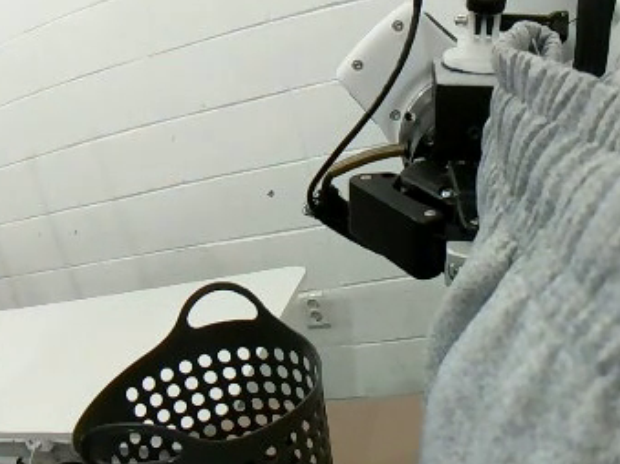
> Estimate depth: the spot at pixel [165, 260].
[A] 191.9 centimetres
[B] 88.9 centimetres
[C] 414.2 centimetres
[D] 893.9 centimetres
A
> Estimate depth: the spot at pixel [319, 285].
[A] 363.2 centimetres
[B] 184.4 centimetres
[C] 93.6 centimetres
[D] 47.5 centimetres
B
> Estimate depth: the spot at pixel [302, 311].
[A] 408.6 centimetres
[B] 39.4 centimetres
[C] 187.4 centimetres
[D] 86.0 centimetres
C
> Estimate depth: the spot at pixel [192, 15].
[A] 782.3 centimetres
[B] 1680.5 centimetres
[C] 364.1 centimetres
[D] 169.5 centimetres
D
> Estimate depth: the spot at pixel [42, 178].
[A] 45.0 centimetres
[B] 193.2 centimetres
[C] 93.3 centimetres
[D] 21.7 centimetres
B
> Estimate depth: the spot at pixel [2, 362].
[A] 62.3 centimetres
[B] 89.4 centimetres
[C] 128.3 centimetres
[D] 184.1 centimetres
C
